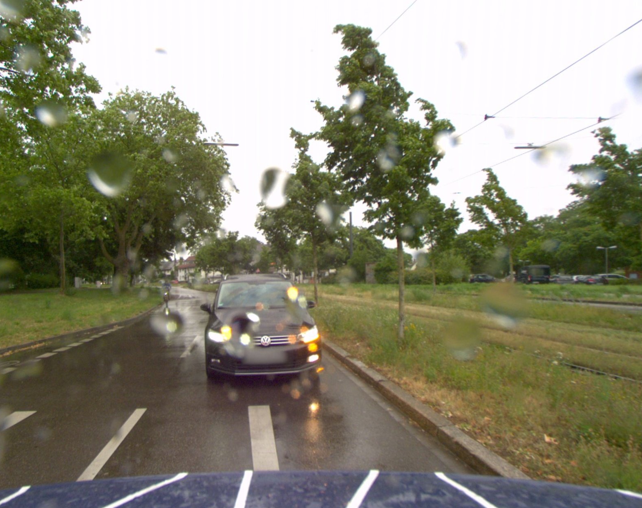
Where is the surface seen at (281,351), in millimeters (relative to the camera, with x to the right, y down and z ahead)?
(-592, 1351, 5086)

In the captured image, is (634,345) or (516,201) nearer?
(634,345)

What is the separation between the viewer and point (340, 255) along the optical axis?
6333cm

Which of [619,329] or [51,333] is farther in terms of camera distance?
[619,329]

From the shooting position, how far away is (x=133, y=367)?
6662 millimetres

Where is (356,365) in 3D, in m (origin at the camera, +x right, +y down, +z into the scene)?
(0.54, 1.93, 6.49)

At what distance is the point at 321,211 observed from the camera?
14.1 meters

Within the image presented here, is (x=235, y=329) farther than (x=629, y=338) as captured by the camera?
No

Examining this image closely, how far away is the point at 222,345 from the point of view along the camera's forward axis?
5.13 meters

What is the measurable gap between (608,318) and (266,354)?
12.1 metres

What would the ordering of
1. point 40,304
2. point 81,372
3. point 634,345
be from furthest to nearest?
point 40,304 > point 634,345 > point 81,372

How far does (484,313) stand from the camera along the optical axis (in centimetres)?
1685

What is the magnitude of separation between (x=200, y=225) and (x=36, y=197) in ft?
57.2

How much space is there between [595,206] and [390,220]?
10.3m

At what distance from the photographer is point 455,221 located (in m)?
23.6

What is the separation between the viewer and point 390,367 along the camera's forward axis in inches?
234

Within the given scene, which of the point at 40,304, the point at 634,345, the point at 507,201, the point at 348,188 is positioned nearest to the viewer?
the point at 348,188

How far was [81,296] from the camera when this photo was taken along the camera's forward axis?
20.4 meters

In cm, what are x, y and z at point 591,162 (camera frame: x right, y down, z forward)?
(915, -310, 1551)

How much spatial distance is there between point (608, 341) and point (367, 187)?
730 cm

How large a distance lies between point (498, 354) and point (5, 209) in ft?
76.4

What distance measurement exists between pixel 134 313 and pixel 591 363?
618 inches

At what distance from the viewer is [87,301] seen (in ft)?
61.9
